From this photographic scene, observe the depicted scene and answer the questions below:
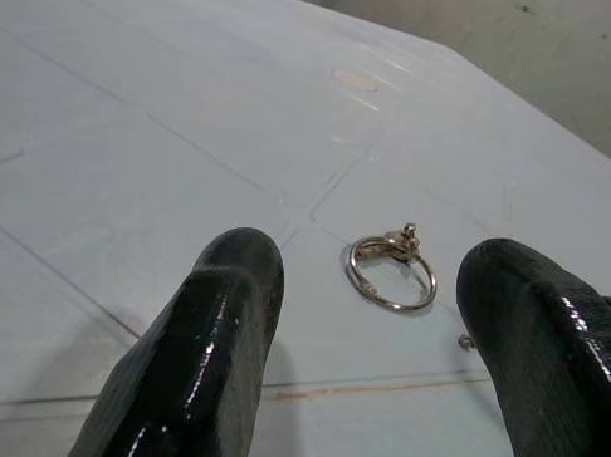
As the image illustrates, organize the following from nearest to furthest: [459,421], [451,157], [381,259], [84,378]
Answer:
1. [84,378]
2. [459,421]
3. [381,259]
4. [451,157]

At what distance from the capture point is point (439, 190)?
336 millimetres

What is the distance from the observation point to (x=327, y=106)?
0.408 metres

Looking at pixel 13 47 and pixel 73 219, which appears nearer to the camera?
pixel 73 219

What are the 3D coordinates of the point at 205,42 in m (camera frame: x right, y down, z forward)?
(-0.087, -0.164, 0.448)

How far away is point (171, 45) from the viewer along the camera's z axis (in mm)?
407

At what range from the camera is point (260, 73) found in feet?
1.390

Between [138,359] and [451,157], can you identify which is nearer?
[138,359]

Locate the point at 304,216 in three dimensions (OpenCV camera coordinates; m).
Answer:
(0.000, -0.006, 0.249)

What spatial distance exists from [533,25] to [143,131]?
3.187 ft

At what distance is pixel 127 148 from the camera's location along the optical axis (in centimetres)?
24.9

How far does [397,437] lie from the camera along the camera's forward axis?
6.27 inches

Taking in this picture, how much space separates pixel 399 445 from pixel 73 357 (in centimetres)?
9.8

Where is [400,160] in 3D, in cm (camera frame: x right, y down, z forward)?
(6.8, -4.9, 36.0)

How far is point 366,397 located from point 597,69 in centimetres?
93.9

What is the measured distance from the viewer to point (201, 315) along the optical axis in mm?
71

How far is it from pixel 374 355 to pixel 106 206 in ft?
0.388

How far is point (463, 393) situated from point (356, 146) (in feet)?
0.677

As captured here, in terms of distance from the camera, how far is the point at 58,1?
0.405 m

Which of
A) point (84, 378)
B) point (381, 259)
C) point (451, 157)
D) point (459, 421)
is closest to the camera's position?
point (84, 378)

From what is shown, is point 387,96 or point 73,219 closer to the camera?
point 73,219

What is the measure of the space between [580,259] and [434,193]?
0.102 meters

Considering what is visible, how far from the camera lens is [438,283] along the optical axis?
23.9 cm
